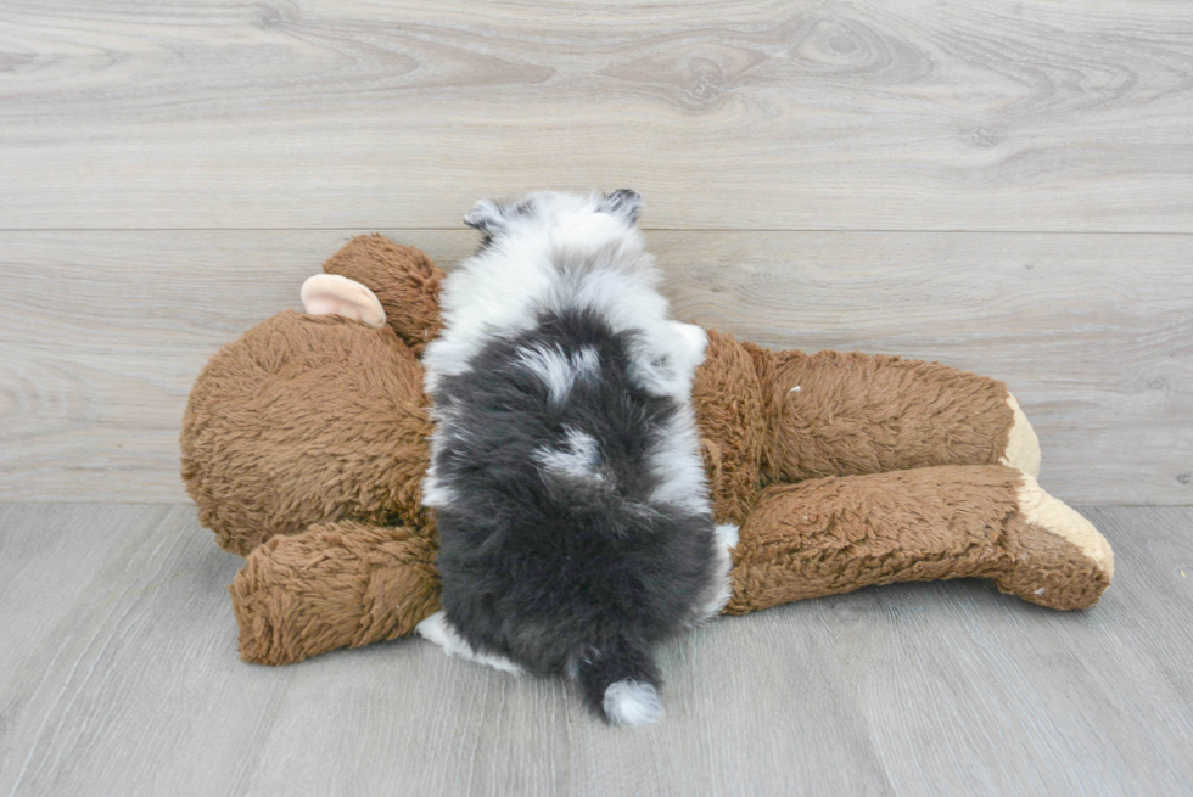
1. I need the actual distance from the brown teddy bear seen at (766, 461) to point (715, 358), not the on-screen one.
About 2.7 in
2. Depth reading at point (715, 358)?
About 22.9 in
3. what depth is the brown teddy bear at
About 23.8 in
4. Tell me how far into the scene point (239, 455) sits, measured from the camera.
About 21.6 in
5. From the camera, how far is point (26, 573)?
About 24.2 in
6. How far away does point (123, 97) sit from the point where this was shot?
About 23.7 in
